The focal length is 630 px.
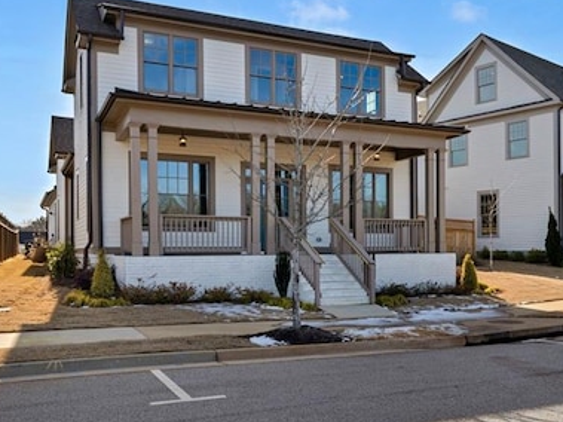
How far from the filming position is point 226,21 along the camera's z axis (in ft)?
66.5

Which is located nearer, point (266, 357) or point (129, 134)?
point (266, 357)

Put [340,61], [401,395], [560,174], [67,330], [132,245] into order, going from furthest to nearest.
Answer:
[560,174] → [340,61] → [132,245] → [67,330] → [401,395]

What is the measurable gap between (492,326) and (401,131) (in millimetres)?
7608

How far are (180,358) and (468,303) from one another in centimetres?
961

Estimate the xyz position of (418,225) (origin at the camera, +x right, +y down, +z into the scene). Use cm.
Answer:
(406, 42, 1859)

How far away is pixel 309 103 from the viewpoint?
19573 mm

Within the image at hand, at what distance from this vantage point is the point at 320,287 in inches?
597

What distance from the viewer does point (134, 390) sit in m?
7.19

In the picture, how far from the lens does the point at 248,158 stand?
1781 cm

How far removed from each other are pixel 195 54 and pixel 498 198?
1695 cm

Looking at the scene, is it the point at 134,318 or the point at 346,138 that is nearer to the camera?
the point at 134,318

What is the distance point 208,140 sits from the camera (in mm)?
17930

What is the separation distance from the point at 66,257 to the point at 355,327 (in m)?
9.92

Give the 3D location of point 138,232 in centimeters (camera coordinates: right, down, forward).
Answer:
(-331, 51, 1472)

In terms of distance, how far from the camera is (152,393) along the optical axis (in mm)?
7011

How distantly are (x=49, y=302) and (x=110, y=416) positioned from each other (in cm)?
862

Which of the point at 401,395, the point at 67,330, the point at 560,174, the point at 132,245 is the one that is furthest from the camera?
the point at 560,174

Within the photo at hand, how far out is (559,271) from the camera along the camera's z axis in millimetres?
24395

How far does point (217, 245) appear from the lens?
16.6m

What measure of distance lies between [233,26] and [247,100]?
219 cm

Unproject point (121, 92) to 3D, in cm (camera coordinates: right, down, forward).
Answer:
(-364, -267, 1459)

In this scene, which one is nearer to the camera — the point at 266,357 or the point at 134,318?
the point at 266,357
